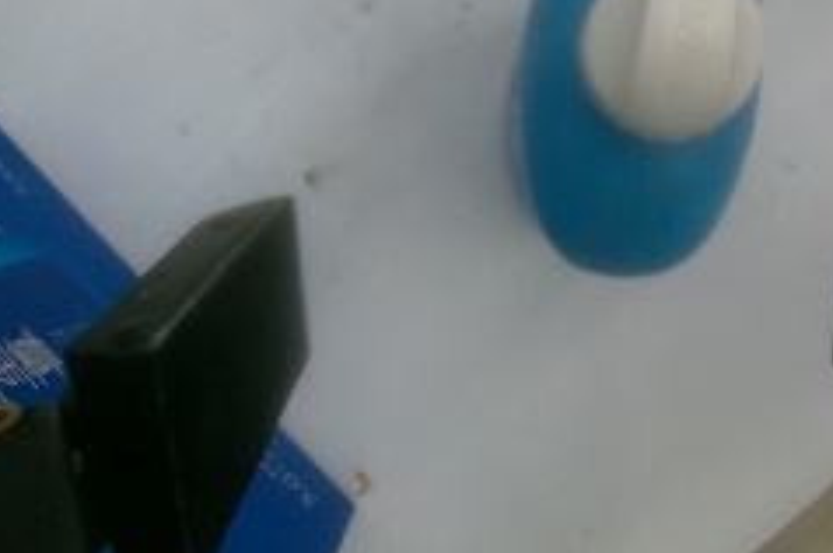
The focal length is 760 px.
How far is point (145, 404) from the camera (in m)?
0.071
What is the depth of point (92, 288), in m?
0.289
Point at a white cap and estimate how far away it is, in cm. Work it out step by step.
Position in the image: (673, 26)
Opposite edges: (592, 86), (758, 4)
Span in pixels = sqrt((758 - 592)^2 + (86 - 4)^2) = 185 px
Physical span ≈ 3.2 cm
Depth = focal length * physical span / span in pixels = 760 * 3.2 / 185 = 13.1 cm
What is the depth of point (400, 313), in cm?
33.0
